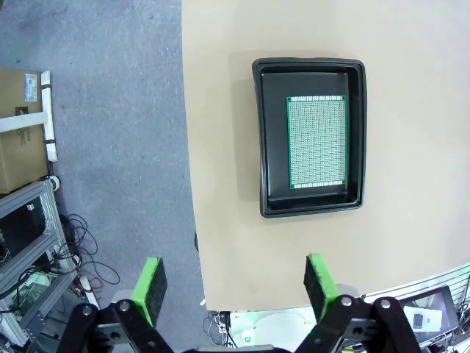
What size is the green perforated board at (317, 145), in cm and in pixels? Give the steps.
Physical size ≈ 12.0 cm
Edge pixels: (316, 95), (319, 186)
Apparent size = √((319 - 316)² + (186 - 95)²) = 91 px
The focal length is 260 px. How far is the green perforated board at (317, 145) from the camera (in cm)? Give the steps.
Depth = focal length · physical size / apparent size = 260 · 12.0 / 91 = 34.3 cm
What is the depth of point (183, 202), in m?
1.295
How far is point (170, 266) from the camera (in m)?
1.411
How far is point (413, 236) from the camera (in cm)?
37.5
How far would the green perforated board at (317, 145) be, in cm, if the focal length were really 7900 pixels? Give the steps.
Depth = focal length · physical size / apparent size = 7900 · 12.0 / 91 = 1041.8 cm
